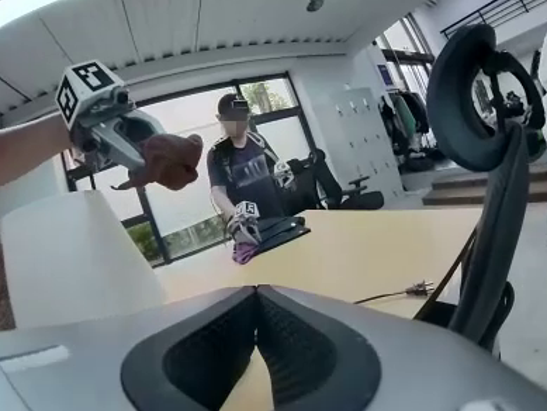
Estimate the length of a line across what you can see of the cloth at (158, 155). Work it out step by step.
Physical span: about 6.2 cm
Edges: (157, 183), (159, 135)
Span in the image = sqrt((159 - 157)^2 + (183 - 135)^2) = 48 px
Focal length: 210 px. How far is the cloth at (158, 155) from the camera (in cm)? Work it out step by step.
Distance from the camera = focal length * physical span / span in the image = 210 * 6.2 / 48 = 27.1 cm
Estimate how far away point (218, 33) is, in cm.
234.8
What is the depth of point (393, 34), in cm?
433.3
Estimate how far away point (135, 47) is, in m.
2.018
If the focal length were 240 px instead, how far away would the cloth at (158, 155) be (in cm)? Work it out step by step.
Distance from the camera = focal length * physical span / span in the image = 240 * 6.2 / 48 = 31.0 cm
